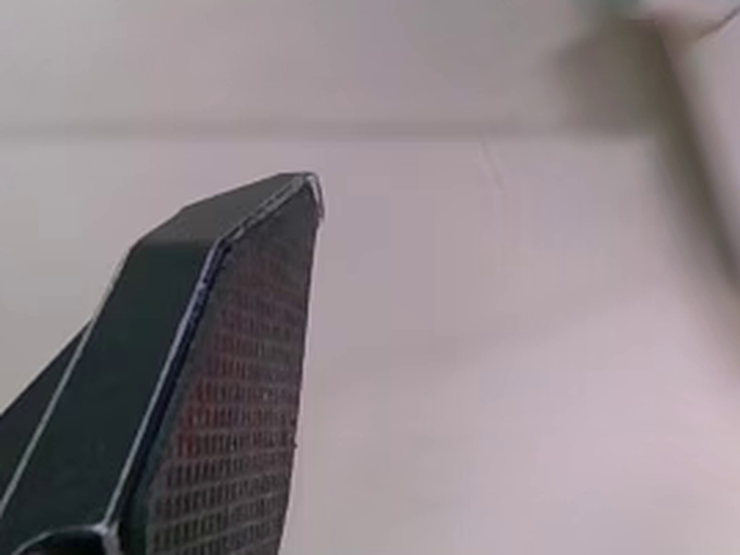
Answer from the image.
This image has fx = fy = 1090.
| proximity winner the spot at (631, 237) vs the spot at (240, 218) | The spot at (240, 218). |
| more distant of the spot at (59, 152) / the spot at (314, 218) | The spot at (59, 152). |
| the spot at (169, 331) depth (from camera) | 2.8 in. |
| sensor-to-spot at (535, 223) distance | 8.6 in. |
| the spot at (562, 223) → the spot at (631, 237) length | 0.8 in. |
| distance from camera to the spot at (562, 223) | 8.8 in. |
